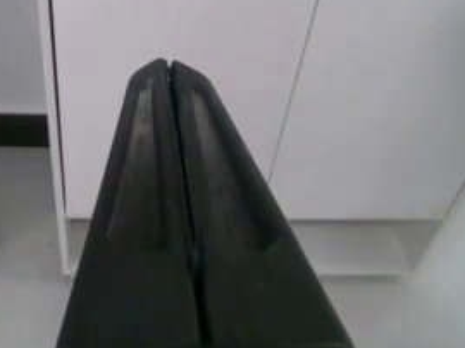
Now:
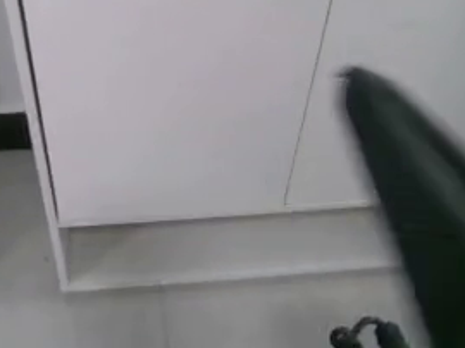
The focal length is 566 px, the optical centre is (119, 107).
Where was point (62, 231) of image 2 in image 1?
[68, 222]
